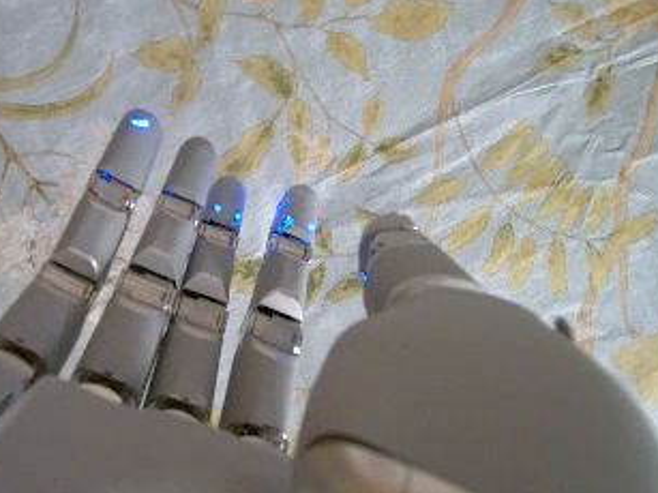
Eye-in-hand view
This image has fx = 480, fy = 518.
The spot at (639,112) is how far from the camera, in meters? 0.330 m
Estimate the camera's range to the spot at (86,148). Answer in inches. 10.2 in
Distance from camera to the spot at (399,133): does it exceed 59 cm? No
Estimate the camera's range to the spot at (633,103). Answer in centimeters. 32.8 cm
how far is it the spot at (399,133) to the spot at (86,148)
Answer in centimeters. 18.2 cm
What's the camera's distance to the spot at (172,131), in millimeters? 270 mm
